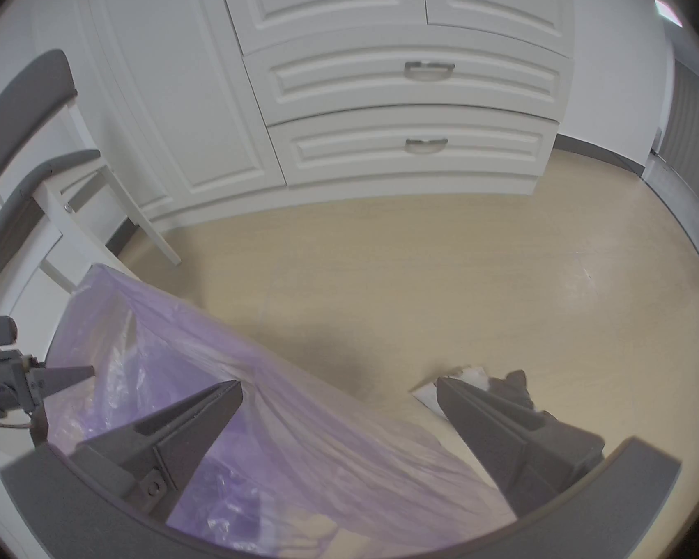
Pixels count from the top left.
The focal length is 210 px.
In camera coordinates, the spot at pixel (409, 341) has a depth of 0.360 metres.
Checking the spot at pixel (383, 285) against the spot at pixel (479, 365), the farther from the camera turns out to be the spot at pixel (383, 285).
The straight-line distance between the spot at pixel (478, 382) and the spot at pixel (479, 365) is 0.076 metres.
Of the two, the spot at pixel (365, 332) and the spot at pixel (478, 382), the one nearest the camera is the spot at pixel (478, 382).
Between the spot at pixel (423, 339) and the spot at pixel (439, 448), the one more in the foreground is the spot at pixel (439, 448).
